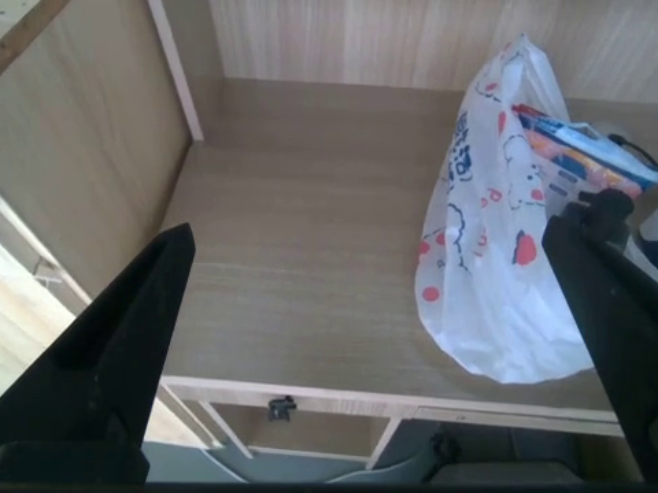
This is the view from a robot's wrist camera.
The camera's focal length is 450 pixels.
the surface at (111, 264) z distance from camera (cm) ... 48.0
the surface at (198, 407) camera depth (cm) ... 81.8
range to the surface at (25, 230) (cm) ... 35.8
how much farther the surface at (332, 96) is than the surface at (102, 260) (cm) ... 23.3
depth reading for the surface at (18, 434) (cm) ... 6.9
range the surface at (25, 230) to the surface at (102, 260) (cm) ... 10.8
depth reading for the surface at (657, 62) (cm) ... 64.4
